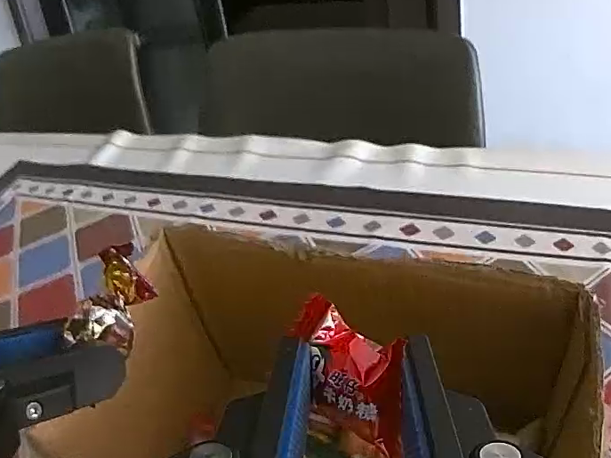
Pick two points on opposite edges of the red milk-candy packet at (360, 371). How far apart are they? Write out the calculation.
Physical size ≈ 1.9 cm
Endpoints: (329, 418), (379, 345)
Size in the image = √((379 − 329)² + (418 − 345)²) = 88 px
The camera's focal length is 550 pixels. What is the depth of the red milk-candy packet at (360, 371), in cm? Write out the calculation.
Distance = focal length × physical size ÷ size in the image = 550 × 1.9 ÷ 88 = 11.9 cm
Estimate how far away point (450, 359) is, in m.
0.288
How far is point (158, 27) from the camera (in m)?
1.683
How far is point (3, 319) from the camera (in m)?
0.462
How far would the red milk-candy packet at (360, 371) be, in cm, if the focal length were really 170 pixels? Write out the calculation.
Distance = focal length × physical size ÷ size in the image = 170 × 1.9 ÷ 88 = 3.7 cm
